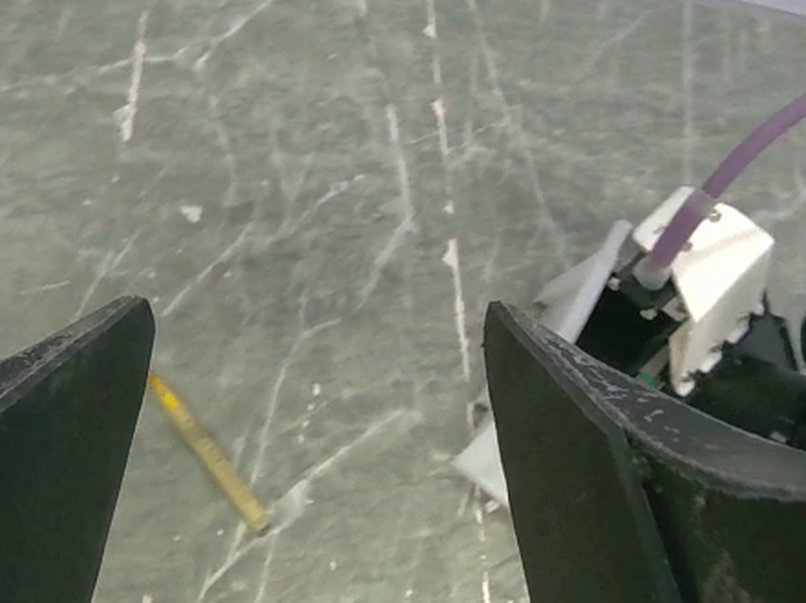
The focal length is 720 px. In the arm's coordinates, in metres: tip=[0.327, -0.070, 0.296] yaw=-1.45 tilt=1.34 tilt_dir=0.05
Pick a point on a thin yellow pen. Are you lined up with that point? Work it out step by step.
Thin yellow pen: pixel (198, 439)
Going straight down, the gripper lands at: (203, 486)
Gap right in the picture ≈ -0.006 m
Gap up in the picture ≈ 0.024 m
Picture right, in the arm's axes = (cos(yaw), sin(yaw)) = (cos(-1.45), sin(-1.45)) = (0.121, -0.993)
Picture up, in the arm's axes = (-sin(yaw), cos(yaw)) = (0.993, 0.121)
Move = gap right × picture right + gap up × picture up = -0.006 × (0.121, -0.993) + 0.024 × (0.993, 0.121) = (0.023, 0.009) m
Target = tip + move = (0.327, -0.070) + (0.023, 0.009) = (0.350, -0.061) m
Distance to move = √(0.023² + 0.009²) = 0.025 m
Lined up (within 0.02 m)? 0.025 ≥ 0.02, so no
